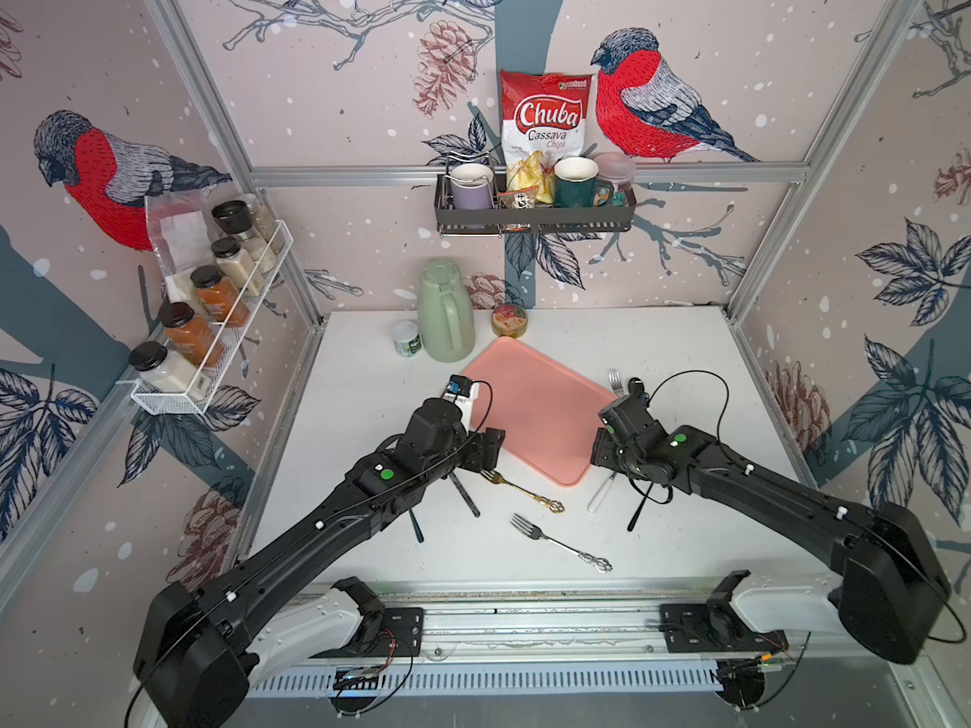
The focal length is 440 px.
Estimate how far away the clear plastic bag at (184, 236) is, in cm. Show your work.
Actual size ≈ 14.7 cm
Endpoints: (178, 191), (190, 282)
Size in the image = √((190 - 178)² + (282 - 191)²) = 92 px
Distance from the camera = focal length × actual size / size in the image = 440 × 14.7 / 92 = 70.3 cm
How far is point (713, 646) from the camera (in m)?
0.724
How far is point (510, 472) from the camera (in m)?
0.941
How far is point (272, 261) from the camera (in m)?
0.875
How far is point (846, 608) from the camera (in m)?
0.446
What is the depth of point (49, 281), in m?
0.552
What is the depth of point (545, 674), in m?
0.711
